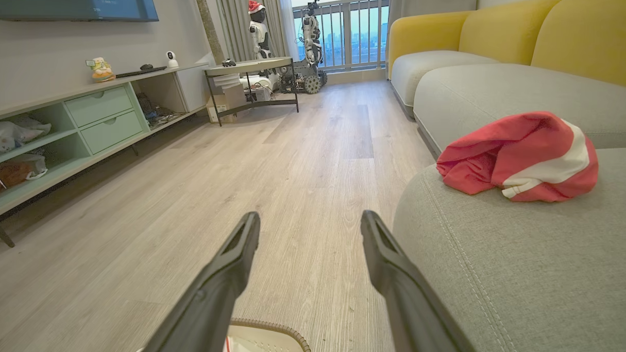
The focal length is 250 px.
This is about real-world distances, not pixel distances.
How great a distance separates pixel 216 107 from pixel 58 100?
119.4 cm

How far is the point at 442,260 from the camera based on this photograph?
0.32 m

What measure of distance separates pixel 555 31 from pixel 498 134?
4.778 ft

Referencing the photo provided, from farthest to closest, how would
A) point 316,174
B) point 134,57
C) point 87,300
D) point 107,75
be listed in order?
1. point 134,57
2. point 107,75
3. point 316,174
4. point 87,300

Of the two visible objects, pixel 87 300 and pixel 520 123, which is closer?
pixel 520 123

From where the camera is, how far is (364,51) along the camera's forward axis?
3.62 meters

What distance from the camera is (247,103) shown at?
2.59m

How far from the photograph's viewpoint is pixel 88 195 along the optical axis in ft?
4.57

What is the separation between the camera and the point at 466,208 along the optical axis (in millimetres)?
362

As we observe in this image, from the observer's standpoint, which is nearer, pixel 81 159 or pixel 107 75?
pixel 81 159

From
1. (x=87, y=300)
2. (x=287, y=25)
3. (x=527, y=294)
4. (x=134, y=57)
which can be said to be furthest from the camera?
(x=287, y=25)

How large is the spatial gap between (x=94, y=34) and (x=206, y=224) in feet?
5.94

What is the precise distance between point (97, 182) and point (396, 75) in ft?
7.79

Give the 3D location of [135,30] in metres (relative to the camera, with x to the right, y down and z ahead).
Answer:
(-1.468, -1.208, 2.078)

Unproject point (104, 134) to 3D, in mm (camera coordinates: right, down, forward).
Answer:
(-1196, -240, 1442)

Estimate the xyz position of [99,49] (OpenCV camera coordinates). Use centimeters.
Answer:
(-153.1, -91.0, 179.0)

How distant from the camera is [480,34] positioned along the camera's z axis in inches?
77.18

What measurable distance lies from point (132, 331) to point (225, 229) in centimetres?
40.5

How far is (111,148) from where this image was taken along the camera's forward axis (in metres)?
1.48

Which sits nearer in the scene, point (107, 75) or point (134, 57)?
point (107, 75)

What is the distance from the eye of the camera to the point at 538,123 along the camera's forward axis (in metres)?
0.30

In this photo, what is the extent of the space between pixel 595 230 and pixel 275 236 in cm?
77.5

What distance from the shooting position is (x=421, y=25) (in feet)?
8.04
